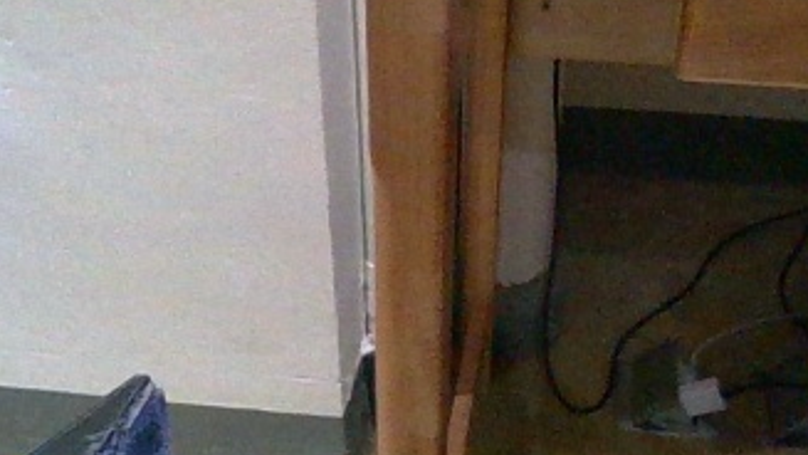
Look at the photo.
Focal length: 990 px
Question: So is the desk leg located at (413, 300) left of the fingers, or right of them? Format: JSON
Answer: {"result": "left"}

